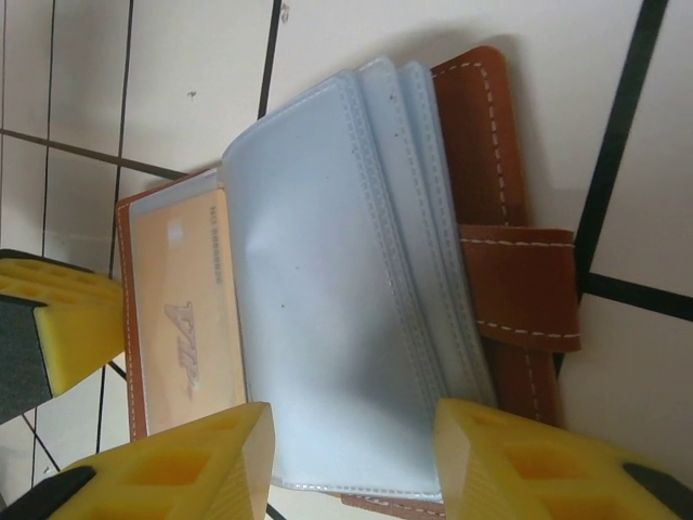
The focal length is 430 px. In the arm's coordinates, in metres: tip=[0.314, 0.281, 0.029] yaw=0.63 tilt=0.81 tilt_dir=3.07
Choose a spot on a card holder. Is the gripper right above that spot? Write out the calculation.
Card holder: at (493, 163)
Going straight down, the gripper lands at: (375, 413)
Offset right in the image ≈ 0.027 m
Offset up in the image ≈ 0.054 m
Image right, in the arm's axes = (cos(yaw), sin(yaw)) = (cos(0.63), sin(0.63)) = (0.808, 0.589)
Image up, in the arm's axes = (-sin(yaw), cos(yaw)) = (-0.589, 0.808)
Move = offset right × image right + offset up × image up = 0.027 × (0.808, 0.589) + 0.054 × (-0.589, 0.808) = (-0.010, 0.060) m
Goal = tip + move = (0.314, 0.281) + (-0.010, 0.060) = (0.304, 0.341) m
Distance to move = √((-0.010)² + 0.060²) = 0.061 m
Lined up (within 0.02 m)? 0.061 ≥ 0.02, so no
